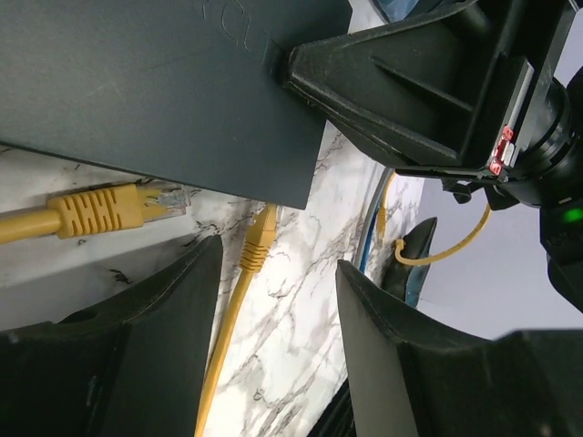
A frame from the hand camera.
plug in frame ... true
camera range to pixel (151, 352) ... 7.5 centimetres
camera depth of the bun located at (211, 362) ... not visible
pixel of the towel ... not in this picture
